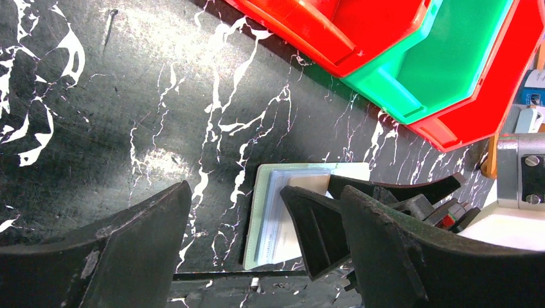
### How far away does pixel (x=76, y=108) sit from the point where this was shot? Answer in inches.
approximately 6.2 in

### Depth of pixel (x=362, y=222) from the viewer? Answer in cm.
approximately 11.6 cm

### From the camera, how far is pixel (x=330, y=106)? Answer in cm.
approximately 27.1 cm

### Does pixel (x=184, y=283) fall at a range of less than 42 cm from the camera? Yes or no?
yes

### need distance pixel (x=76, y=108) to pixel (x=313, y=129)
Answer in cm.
approximately 19.0 cm

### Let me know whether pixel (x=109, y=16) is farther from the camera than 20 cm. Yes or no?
no

